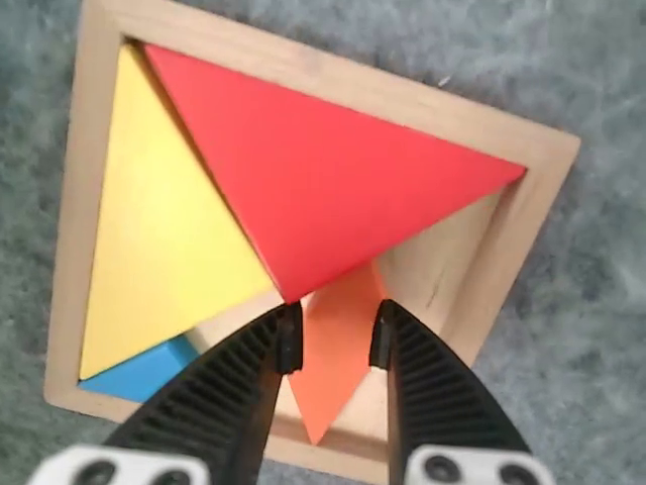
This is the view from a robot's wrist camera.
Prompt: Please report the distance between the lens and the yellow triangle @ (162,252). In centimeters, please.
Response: 12 centimeters or so.

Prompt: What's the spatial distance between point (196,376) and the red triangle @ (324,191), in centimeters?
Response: 5 centimeters

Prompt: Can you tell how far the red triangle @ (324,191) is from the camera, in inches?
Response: Somewhere near 5 inches.

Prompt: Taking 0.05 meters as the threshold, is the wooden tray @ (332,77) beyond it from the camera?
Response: yes

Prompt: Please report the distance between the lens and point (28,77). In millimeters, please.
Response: Maybe 115 millimeters.

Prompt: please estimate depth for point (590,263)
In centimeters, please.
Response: Maybe 13 centimeters.

